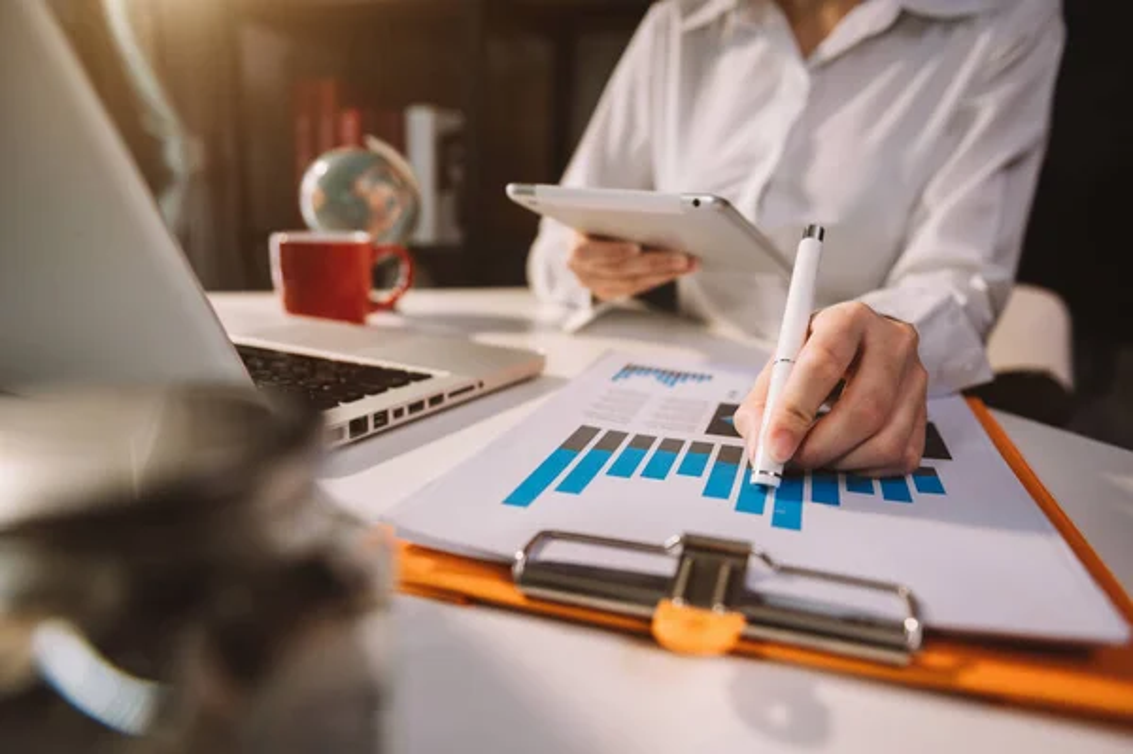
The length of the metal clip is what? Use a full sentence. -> The overall length of the metal clip works out to 0.123 metres.
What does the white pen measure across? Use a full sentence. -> The white pen is roughly 0.010 metres across.
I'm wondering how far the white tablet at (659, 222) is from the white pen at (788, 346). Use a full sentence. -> distance from the white pen at (788, 346) to the white tablet at (659, 222) is roughly 0.173 metres
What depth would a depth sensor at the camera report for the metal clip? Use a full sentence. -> The picture puts the metal clip at a depth of 0.286 metres.
